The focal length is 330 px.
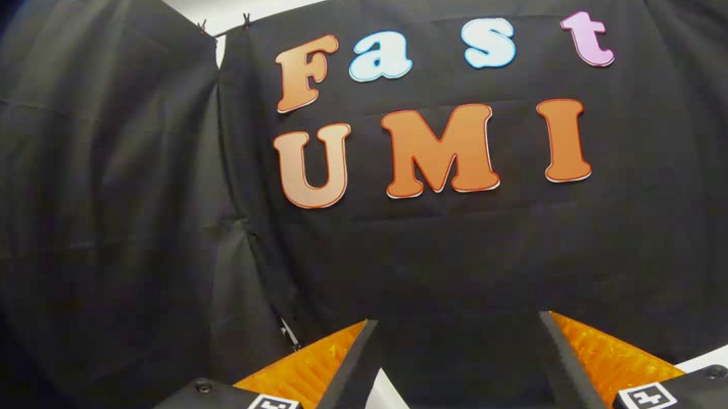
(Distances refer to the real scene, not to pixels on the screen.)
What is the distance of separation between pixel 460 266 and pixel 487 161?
427 millimetres

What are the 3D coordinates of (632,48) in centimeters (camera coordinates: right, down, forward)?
(111.9, -80.3, 95.3)

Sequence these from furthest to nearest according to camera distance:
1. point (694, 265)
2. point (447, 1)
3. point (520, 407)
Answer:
point (447, 1) > point (520, 407) > point (694, 265)

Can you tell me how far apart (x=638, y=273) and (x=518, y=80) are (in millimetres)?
962

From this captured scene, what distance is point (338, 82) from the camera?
1.296 meters

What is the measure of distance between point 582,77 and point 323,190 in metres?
1.140

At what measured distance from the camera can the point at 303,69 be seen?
1.356 meters

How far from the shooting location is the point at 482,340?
1.072m

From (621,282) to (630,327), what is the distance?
229 mm

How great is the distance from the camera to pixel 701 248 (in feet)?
2.546

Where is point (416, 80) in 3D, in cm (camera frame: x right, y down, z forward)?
(17.9, -54.7, 119.3)

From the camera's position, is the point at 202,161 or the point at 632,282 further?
the point at 202,161

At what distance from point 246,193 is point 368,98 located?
2.205 feet

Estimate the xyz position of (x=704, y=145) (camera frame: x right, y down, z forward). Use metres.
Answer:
(1.328, -0.266, 0.794)

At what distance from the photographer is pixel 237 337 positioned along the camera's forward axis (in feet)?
3.833

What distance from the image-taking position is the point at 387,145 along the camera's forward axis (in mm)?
1193

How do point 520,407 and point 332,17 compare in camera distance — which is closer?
point 520,407

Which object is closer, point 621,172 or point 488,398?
point 621,172

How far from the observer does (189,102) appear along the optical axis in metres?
1.268

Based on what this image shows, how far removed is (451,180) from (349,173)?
1.235 feet

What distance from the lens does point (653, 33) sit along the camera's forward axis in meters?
0.923

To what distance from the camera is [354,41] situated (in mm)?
1305

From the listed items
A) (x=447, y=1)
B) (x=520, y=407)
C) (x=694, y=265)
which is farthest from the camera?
(x=447, y=1)
